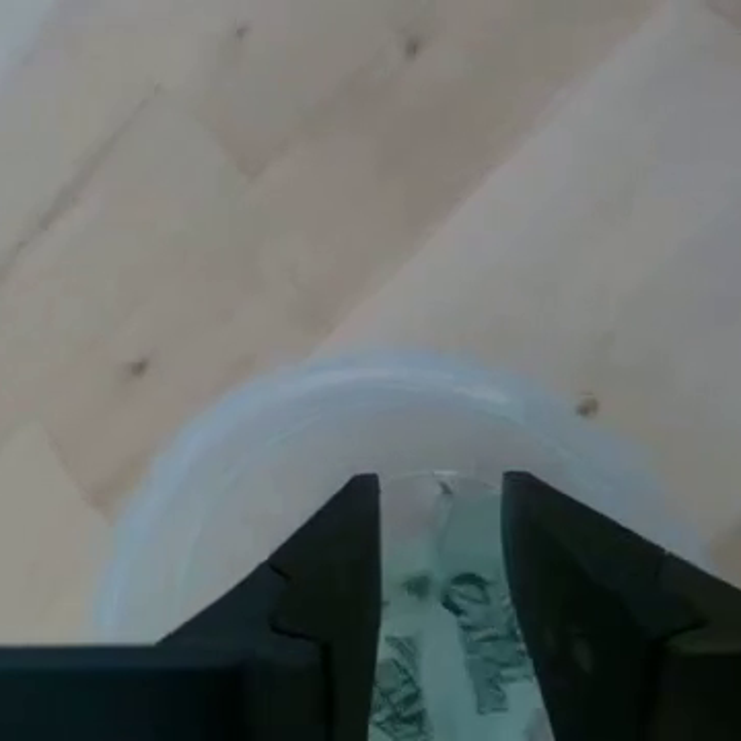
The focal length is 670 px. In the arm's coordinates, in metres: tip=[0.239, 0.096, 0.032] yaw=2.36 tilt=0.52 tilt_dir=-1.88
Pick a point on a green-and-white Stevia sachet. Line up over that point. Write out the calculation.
Green-and-white Stevia sachet: pixel (435, 643)
Going straight down, the gripper lands at: (464, 483)
Error right in the picture ≈ -0.008 m
Error up in the picture ≈ -0.035 m
Picture right, in the arm's axes = (cos(yaw), sin(yaw)) = (cos(2.36), sin(2.36)) = (-0.710, 0.704)
Picture up, in the arm's axes = (-sin(yaw), cos(yaw)) = (-0.704, -0.710)
Move = error right × picture right + error up × picture up = -0.008 × (-0.710, 0.704) + (-0.035) × (-0.704, -0.710) = (0.030, 0.019) m
Target = tip + move = (0.239, 0.096) + (0.030, 0.019) = (0.269, 0.115) m
Length of the move = √(0.030² + 0.019²) = 0.036 m
Lined up before moving (within 0.02 m)? 0.036 ≥ 0.02, so no
